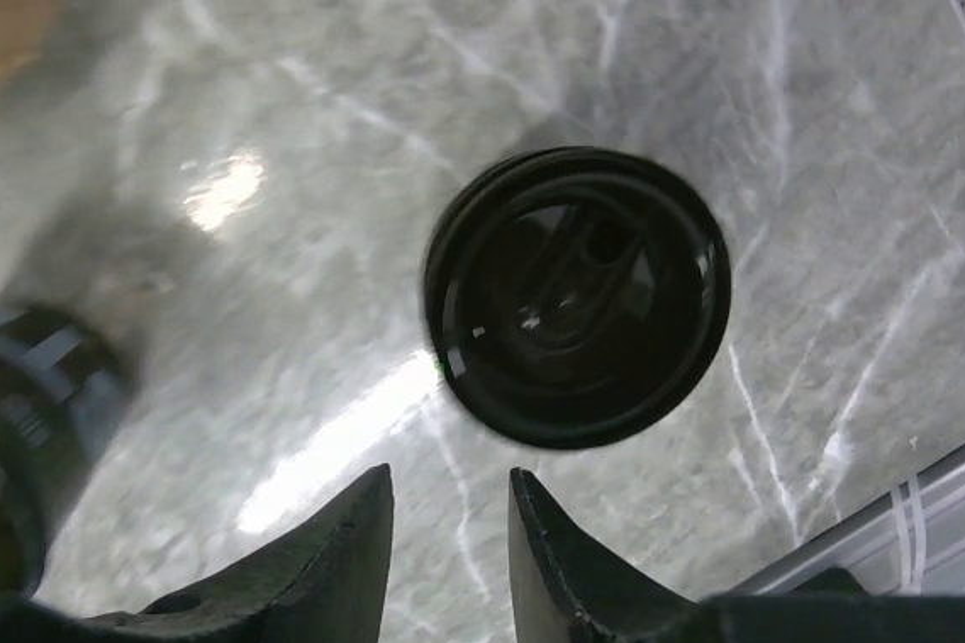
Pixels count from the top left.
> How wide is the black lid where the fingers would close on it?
about 8.8 centimeters
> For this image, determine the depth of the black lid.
about 20.3 centimeters
